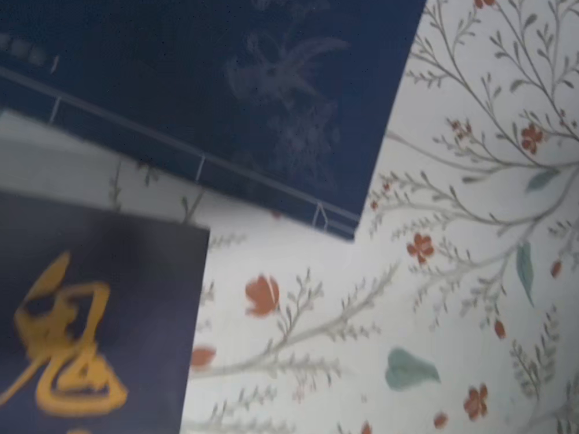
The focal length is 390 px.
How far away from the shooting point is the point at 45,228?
0.12 meters

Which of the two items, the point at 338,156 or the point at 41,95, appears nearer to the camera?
the point at 41,95

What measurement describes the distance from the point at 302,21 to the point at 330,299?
0.10m

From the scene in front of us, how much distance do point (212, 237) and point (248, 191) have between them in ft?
0.07

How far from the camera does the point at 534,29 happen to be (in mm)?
220

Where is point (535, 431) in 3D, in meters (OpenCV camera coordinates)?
(0.133, 0.110, 0.213)

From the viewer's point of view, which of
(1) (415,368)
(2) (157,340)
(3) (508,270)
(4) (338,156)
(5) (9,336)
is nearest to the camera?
(5) (9,336)

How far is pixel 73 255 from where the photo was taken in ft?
0.39

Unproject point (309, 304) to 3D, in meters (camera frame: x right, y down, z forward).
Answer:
(0.008, 0.035, 0.164)

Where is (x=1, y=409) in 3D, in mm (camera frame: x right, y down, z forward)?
(-87, 55, 110)

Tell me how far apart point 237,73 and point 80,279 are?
8.7 centimetres

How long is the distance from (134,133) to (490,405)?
20.8 centimetres

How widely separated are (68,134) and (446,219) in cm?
16.6

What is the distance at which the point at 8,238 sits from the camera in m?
0.11

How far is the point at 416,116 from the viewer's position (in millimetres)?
188

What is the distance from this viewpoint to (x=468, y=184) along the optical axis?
7.86 inches

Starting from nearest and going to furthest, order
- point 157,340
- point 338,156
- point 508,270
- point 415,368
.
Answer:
point 157,340 < point 338,156 < point 415,368 < point 508,270

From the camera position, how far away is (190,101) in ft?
0.45

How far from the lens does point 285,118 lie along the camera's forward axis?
0.498 feet

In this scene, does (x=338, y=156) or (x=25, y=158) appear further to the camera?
(x=338, y=156)

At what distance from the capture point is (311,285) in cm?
16.5

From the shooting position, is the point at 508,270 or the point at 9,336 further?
the point at 508,270

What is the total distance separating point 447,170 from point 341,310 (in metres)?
0.08
